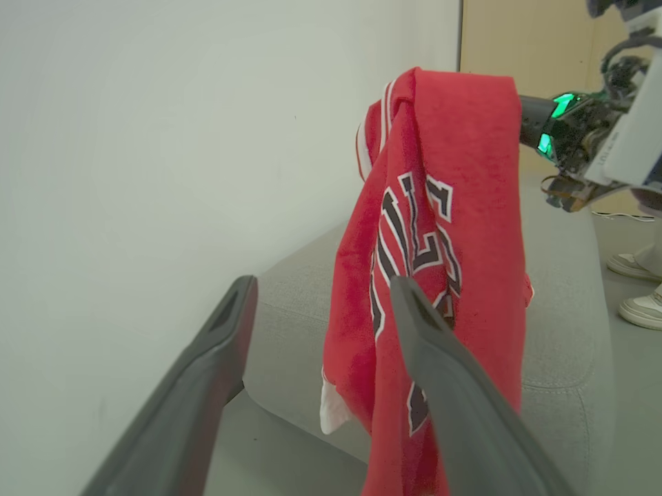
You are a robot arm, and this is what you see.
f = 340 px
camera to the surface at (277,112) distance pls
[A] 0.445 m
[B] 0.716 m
B

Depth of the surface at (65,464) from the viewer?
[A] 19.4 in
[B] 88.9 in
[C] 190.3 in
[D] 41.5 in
A

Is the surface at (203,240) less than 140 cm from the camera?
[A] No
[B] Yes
B

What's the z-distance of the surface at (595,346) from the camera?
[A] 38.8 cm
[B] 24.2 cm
A

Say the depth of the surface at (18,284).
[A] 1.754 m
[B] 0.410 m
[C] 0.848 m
B

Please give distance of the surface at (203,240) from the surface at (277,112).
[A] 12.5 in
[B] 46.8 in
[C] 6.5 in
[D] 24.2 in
A

